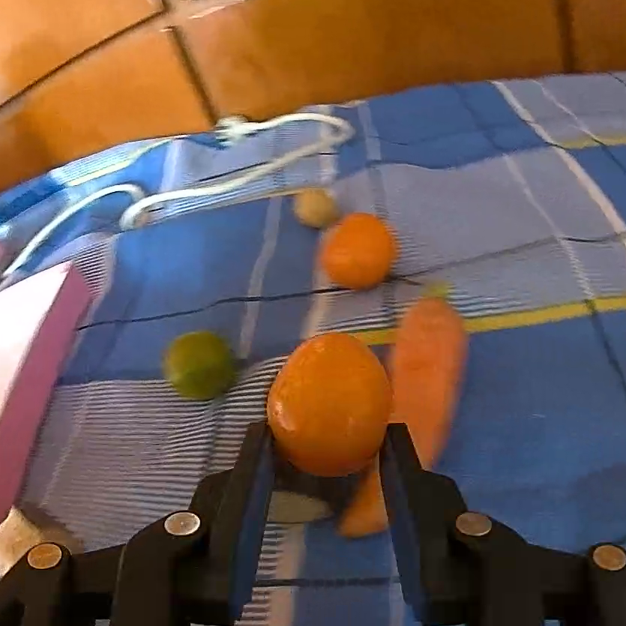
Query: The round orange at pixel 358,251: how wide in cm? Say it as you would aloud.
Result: four centimetres
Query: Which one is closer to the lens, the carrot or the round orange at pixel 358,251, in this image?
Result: the carrot
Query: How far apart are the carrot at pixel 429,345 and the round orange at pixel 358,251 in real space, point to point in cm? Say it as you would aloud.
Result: eight centimetres
